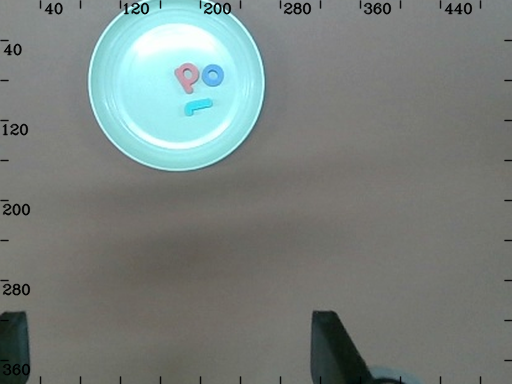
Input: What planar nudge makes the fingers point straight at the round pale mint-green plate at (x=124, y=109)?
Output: Left 80 millimetres and up 63 millimetres
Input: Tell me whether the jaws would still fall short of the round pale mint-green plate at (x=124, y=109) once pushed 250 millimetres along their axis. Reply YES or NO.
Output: YES
